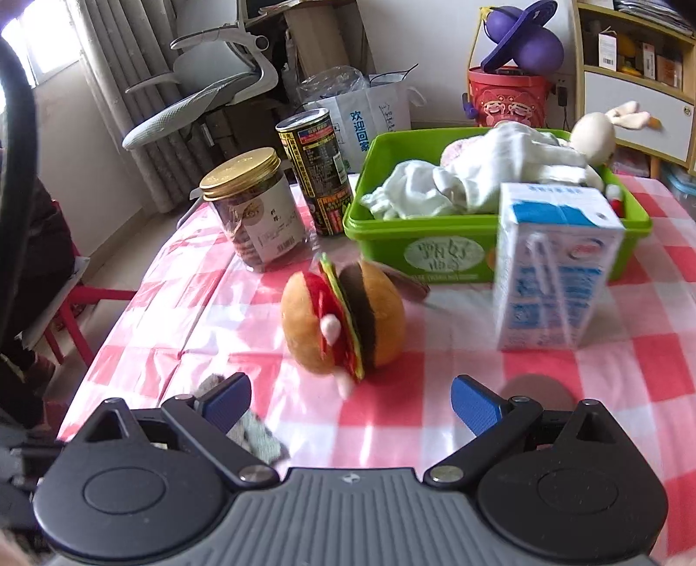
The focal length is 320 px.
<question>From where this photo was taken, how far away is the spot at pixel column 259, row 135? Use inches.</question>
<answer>60.6 inches</answer>
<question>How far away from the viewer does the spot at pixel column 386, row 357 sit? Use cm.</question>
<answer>19.4 centimetres</answer>
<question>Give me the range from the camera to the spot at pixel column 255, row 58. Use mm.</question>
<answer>835 millimetres</answer>
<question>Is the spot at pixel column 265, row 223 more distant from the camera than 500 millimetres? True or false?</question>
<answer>false</answer>
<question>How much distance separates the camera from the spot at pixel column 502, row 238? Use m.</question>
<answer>0.168 metres</answer>
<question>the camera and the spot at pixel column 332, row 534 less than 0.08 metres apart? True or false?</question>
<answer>true</answer>
